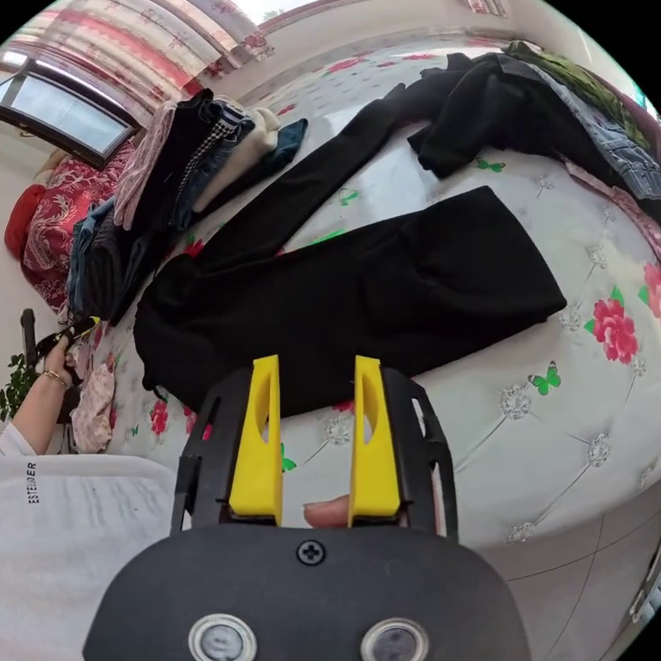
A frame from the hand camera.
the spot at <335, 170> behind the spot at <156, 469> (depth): 28.4 cm
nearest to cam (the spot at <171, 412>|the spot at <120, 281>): the spot at <171, 412>
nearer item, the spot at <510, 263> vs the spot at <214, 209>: the spot at <510, 263>
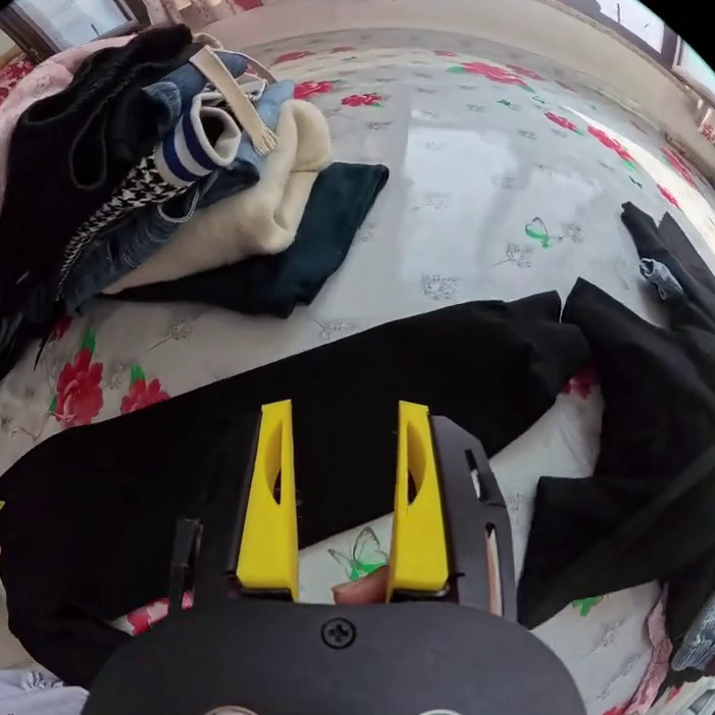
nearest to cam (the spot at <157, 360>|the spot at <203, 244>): the spot at <203, 244>
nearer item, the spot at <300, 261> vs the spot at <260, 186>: the spot at <260, 186>
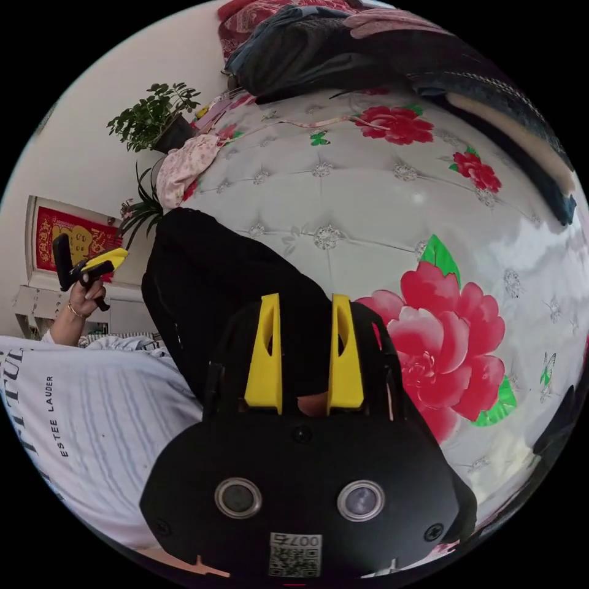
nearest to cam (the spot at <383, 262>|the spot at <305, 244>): the spot at <383, 262>
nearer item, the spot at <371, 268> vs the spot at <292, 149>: the spot at <371, 268>
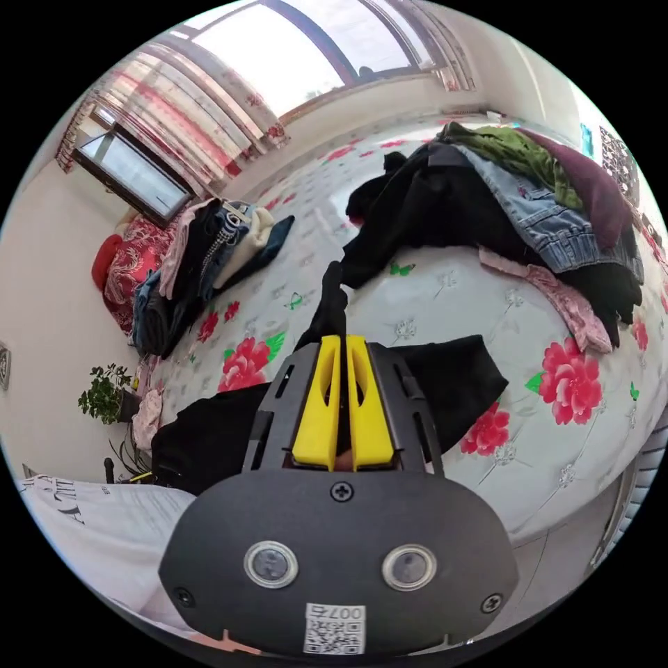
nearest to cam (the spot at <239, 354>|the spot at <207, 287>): the spot at <239, 354>
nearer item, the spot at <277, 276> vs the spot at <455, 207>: the spot at <455, 207>
